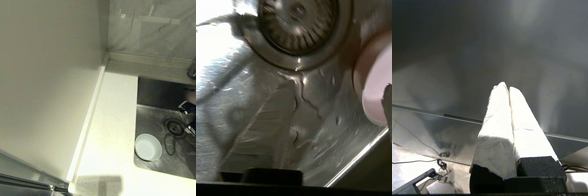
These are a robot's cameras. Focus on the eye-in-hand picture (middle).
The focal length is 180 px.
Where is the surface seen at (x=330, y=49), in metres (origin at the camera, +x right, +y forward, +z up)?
(0.044, 0.207, 0.058)

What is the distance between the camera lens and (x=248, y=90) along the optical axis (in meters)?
0.215

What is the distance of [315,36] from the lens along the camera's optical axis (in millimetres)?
199

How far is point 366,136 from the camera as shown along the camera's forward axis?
27.8 centimetres

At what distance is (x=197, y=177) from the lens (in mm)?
243

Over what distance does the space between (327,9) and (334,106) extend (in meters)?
0.124

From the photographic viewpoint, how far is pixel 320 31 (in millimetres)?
197

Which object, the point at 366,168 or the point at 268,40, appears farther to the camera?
the point at 366,168

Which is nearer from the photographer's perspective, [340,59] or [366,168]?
[340,59]

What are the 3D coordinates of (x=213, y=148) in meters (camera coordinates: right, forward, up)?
(-0.096, 0.232, -0.062)

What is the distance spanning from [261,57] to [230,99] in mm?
60

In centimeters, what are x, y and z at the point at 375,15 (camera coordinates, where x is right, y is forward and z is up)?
(9.5, 19.4, 9.8)

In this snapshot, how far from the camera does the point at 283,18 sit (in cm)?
18.9

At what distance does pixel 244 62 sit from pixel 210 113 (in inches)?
2.79

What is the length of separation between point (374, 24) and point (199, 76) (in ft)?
0.667

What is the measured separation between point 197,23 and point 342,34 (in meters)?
0.146

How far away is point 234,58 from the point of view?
0.648ft

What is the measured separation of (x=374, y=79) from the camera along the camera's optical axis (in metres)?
0.221

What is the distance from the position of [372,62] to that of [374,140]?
162 millimetres

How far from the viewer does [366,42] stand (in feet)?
0.689

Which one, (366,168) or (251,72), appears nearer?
(251,72)
